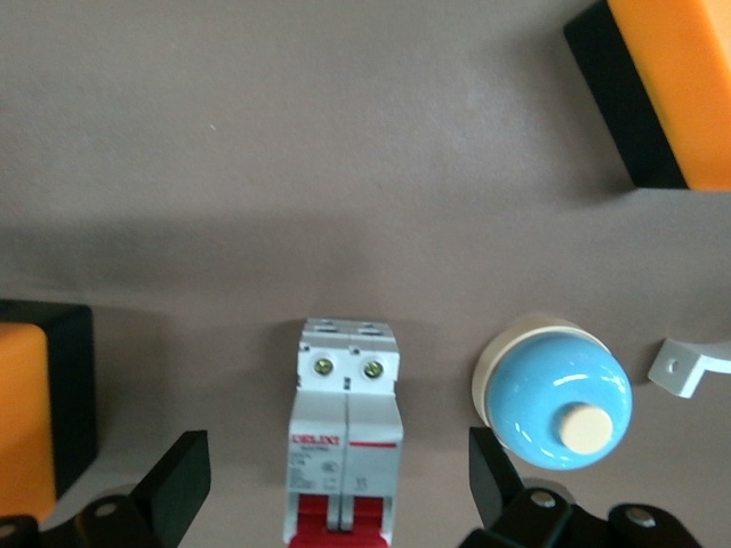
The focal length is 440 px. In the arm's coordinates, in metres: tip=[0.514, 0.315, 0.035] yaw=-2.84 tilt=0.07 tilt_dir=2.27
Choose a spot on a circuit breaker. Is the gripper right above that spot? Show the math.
Circuit breaker: pixel (346, 424)
Spot straight below the gripper: (339, 436)
Offset right in the image ≈ 0.004 m
Offset up in the image ≈ 0.016 m
Image right, in the arm's axes = (cos(yaw), sin(yaw)) = (cos(-2.84), sin(-2.84)) = (-0.955, -0.297)
Image up, in the arm's axes = (-sin(yaw), cos(yaw)) = (0.297, -0.955)
Move = offset right * image right + offset up * image up = 0.004 * (-0.955, -0.297) + 0.016 * (0.297, -0.955) = (0.001, -0.016) m
Goal = tip + move = (0.514, 0.315) + (0.001, -0.016) = (0.515, 0.299) m
Length of the move = sqrt(0.001^2 + (-0.016)^2) = 0.016 m
Lined up (within 0.02 m)? 0.016 < 0.02, so yes
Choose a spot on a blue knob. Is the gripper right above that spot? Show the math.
Blue knob: pixel (556, 394)
Spot straight below the gripper: (339, 436)
Offset right in the image ≈ 0.084 m
Offset up in the image ≈ 0.013 m
Image right, in the arm's axes = (cos(yaw), sin(yaw)) = (cos(-2.84), sin(-2.84)) = (-0.955, -0.297)
Image up, in the arm's axes = (-sin(yaw), cos(yaw)) = (0.297, -0.955)
Move = offset right * image right + offset up * image up = 0.084 * (-0.955, -0.297) + 0.013 * (0.297, -0.955) = (-0.076, -0.037) m
Goal = tip + move = (0.514, 0.315) + (-0.076, -0.037) = (0.438, 0.278) m
Length of the move = sqrt((-0.076)^2 + (-0.037)^2) = 0.085 m
Lined up (within 0.02 m)? 0.085 >= 0.02, so no
